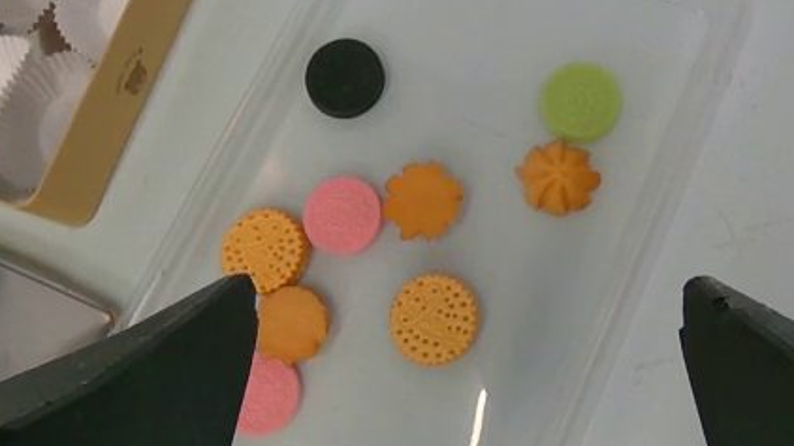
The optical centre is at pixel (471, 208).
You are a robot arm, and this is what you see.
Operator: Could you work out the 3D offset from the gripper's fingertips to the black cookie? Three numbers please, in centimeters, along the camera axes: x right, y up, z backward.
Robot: -7.3, 9.0, -27.4
